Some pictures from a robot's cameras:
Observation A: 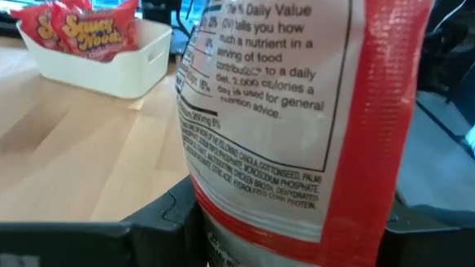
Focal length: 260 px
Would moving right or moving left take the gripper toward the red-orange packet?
left
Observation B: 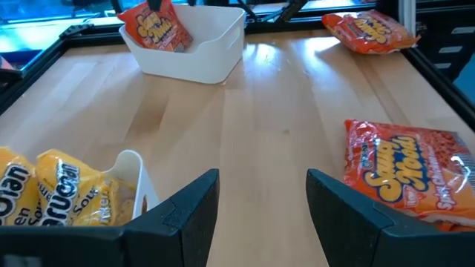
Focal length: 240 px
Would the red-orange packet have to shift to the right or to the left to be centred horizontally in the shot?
left
